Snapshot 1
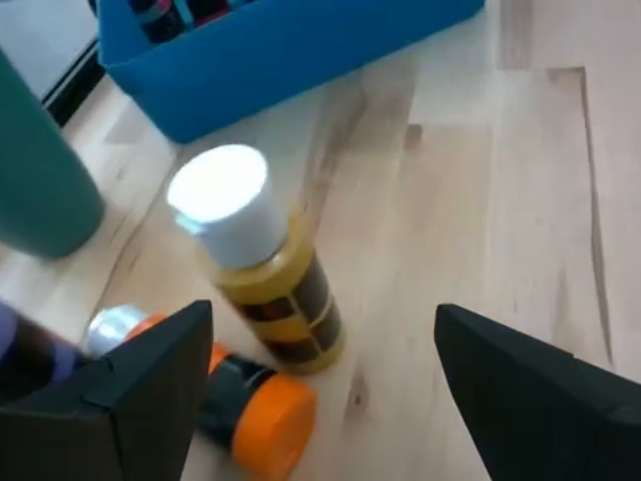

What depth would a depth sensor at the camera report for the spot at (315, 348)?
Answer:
15.8 centimeters
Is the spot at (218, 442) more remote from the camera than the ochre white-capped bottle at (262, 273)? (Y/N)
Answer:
Y
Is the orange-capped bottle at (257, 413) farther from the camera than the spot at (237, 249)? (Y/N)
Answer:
Y
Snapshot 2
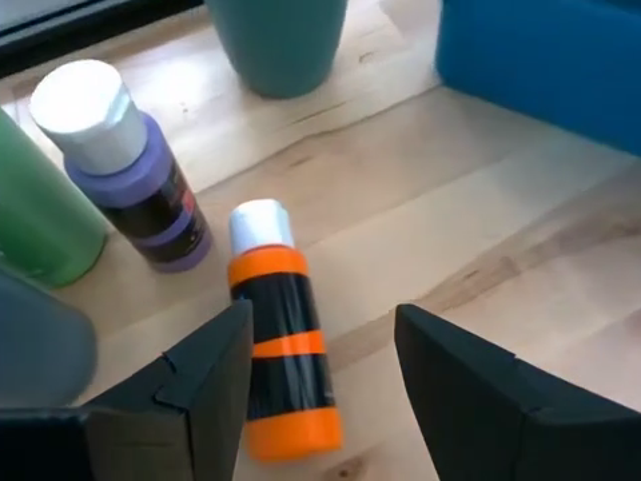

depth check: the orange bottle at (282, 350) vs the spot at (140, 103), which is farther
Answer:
the spot at (140, 103)
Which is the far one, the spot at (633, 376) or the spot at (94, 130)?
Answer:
the spot at (633, 376)
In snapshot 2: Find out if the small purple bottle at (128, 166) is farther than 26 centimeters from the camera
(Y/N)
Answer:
N
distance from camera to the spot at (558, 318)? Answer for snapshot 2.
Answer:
19.2 centimeters
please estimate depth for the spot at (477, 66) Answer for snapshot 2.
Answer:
22.2 centimeters
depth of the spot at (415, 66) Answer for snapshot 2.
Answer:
25.1 centimeters
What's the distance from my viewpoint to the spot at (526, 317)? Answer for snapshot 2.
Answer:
19.2 centimeters
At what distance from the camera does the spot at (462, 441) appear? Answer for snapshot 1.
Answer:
15.2 centimeters
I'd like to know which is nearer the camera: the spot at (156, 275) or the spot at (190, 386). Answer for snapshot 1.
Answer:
the spot at (190, 386)
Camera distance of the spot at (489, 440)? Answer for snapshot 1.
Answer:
8.7 centimeters
